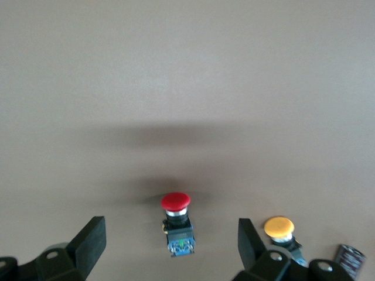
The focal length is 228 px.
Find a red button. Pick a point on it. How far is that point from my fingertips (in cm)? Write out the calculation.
Where the fingertips would meet: at (174, 223), depth ≈ 16.4 cm
Red button: at (175, 202), depth ≈ 29.0 cm
Forward = object depth − fingertip depth = 29.0 − 16.4 = 12.6 cm
Right of the fingertips ≈ -0.6 cm
Down from the fingertips ≈ 1.8 cm
Straight-line distance = √(forward² + right² + down²) = √(12.6² + (-0.6)² + 1.8²) = 12.7 cm
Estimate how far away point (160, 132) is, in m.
0.299
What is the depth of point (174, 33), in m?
0.280
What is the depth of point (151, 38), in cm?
27.9
